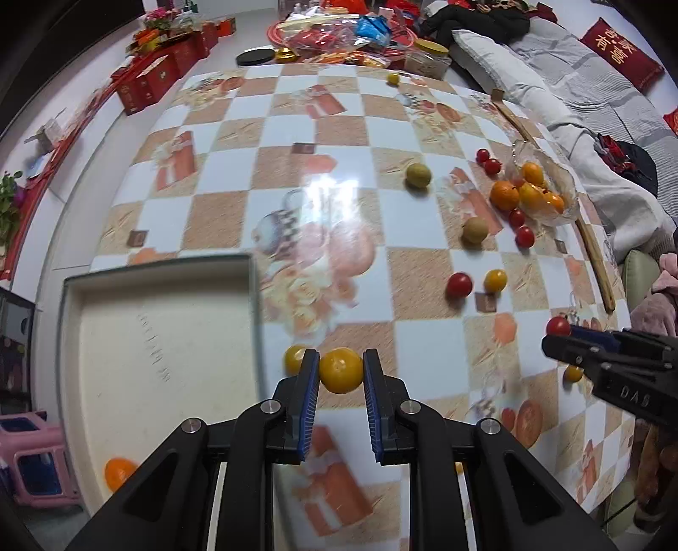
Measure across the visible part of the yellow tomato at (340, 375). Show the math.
Real size ≈ 2.1 cm
Edge pixels: (339, 347), (342, 393)
Apparent size = √((342 − 339)² + (393 − 347)²) = 46 px
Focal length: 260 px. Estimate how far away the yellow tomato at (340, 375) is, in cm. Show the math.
Depth = focal length × real size / apparent size = 260 × 2.1 / 46 = 11.9 cm
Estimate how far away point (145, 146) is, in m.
0.244
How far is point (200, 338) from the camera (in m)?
0.182
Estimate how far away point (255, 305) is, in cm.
18.7
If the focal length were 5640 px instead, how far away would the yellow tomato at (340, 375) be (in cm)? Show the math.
Depth = focal length × real size / apparent size = 5640 × 2.1 / 46 = 257.5 cm
